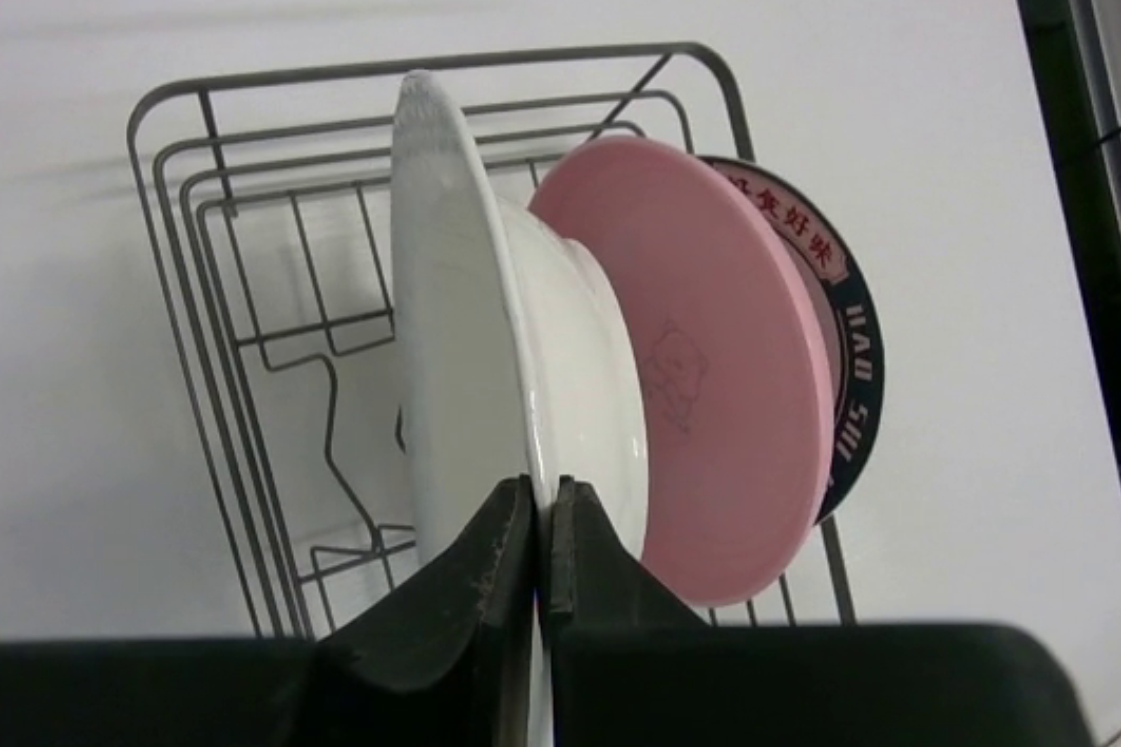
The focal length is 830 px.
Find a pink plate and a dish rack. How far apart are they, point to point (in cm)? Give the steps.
Pink plate: pixel (725, 328), depth ≈ 31.5 cm
Dish rack: pixel (260, 167), depth ≈ 36.8 cm
Offset in the image plane ≈ 21.2 cm
Depth offset = 36.8 - 31.5 = 5.3 cm
Straight-line distance = √(offset in the image plane² + depth offset²) = √(21.2² + 5.3²) = 21.9 cm
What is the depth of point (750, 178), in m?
0.345
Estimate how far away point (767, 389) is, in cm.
29.8
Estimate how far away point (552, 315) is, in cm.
14.9
